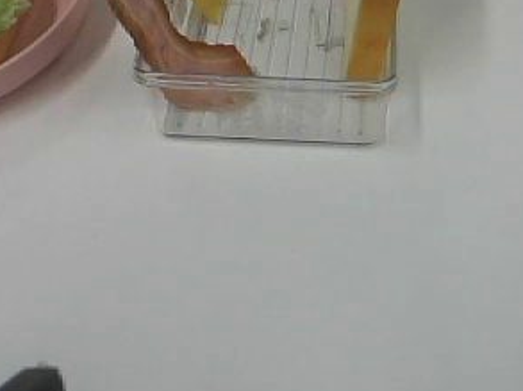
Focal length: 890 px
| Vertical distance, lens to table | 13.7 inches |
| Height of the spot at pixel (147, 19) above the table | 2.3 inches |
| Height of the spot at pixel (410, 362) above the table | 0.0 inches |
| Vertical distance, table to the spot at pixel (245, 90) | 1.5 inches |
